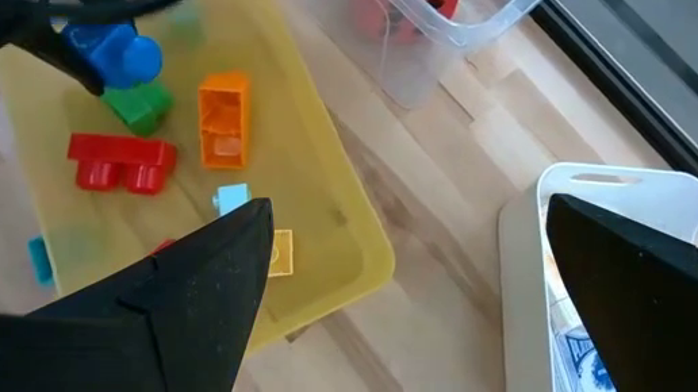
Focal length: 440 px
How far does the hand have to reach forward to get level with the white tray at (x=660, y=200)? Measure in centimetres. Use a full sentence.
Along the gripper's pointing direction, the white tray at (x=660, y=200) lies ahead of the fingertips by 21.1 centimetres.

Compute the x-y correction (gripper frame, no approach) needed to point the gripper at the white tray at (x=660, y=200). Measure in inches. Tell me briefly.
Move the gripper 8.3 inches right and 4.1 inches down.

